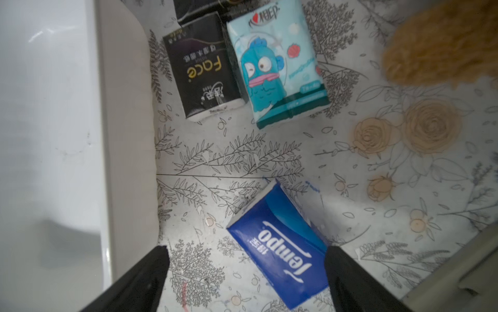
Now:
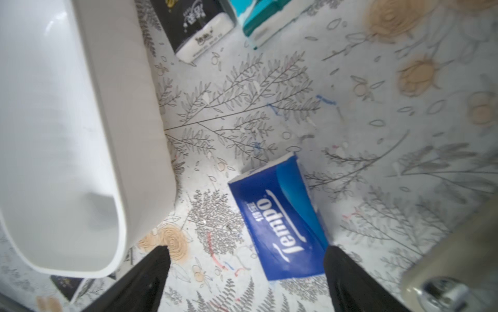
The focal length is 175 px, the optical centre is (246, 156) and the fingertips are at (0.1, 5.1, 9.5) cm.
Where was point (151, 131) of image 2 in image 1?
[144, 168]
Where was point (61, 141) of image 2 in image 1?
[25, 156]
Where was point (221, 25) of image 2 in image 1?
[235, 104]
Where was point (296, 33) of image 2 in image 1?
[296, 127]
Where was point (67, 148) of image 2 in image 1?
[31, 165]
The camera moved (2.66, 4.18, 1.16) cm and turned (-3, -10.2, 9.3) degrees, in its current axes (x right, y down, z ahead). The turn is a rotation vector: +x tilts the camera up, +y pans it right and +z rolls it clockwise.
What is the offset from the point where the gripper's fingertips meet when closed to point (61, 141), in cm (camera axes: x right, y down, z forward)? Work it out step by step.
In image 1: (25, 156)
Lens distortion: small
With the camera's turn undone = (25, 156) rotated by (3, 10.2, -9.3) degrees = (94, 175)
Disparity in y = 175 - 141 = 34 px
Pixels from centre = 175 - 156 = 19 px
Depth = (focal length * move down - pixels from centre * move ahead) / disparity = (175 * 4.18 - 19 * 1.16) / 34 = (731.5 - 22.04) / 34 = 709.46 / 34 = 20.9 cm
Right of the camera: about -22.3 cm
Down from the camera: about -1.7 cm
From the fingertips = (right, down, depth) - fingertips = (-22.3, -1.7, 20.9) - (0.1, 5.1, 9.5) = (-22.4, -6.8, 11.4) cm
Between the fingers? no
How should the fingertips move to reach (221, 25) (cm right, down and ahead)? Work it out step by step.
In image 1: (235, 104)
Lens distortion: small
With the camera's turn undone = (235, 104) rotated by (3, 10.2, -9.3) degrees = (257, 94)
Disparity in y = 94 - 25 = 69 px
Pixels from centre = 94 - 156 = -62 px
Depth = (focal length * move down - pixels from centre * move ahead) / disparity = (175 * 4.18 - (-62) * 1.16) / 69 = (731.5 - (-71.92)) / 69 = 803.42 / 69 = 11.6 cm
Right of the camera: about -1.7 cm
Down from the camera: about -8.0 cm
From the fingertips = (right, down, depth) - fingertips = (-1.7, -8.0, 11.6) - (0.1, 5.1, 9.5) = (-1.8, -13.1, 2.1) cm
Between the fingers? no
